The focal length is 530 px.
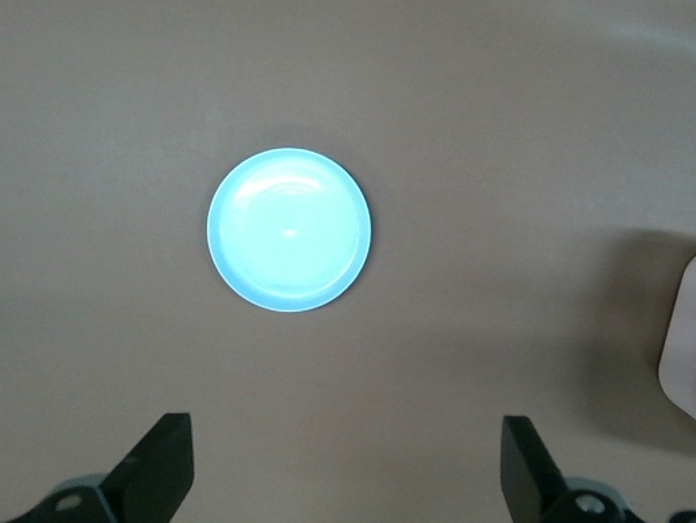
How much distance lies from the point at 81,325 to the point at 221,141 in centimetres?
27.3

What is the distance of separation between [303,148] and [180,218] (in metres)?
0.17

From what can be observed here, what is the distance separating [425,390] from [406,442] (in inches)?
2.62

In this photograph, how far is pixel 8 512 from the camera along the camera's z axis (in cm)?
66.0

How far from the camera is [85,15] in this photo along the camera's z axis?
60.8 cm

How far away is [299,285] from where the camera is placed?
617mm

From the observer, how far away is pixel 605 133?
0.59 m

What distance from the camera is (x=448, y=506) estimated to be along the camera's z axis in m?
0.64

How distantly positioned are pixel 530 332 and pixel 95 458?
0.54m

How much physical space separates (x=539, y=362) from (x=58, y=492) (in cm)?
58.6

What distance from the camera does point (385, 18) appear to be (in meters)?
0.59

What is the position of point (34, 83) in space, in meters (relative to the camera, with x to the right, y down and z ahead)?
(-0.361, -0.206, 0.617)

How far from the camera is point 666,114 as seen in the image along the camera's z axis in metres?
0.59

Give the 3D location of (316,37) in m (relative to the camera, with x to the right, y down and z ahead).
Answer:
(-0.036, -0.258, 0.598)

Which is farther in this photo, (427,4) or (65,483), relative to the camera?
(65,483)

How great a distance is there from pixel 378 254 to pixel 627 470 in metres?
0.40

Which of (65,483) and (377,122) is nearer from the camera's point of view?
(377,122)

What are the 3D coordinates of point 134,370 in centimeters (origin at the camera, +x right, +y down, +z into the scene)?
(-25.2, 12.9, 63.9)

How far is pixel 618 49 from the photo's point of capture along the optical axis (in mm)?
583

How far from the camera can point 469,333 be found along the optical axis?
617mm
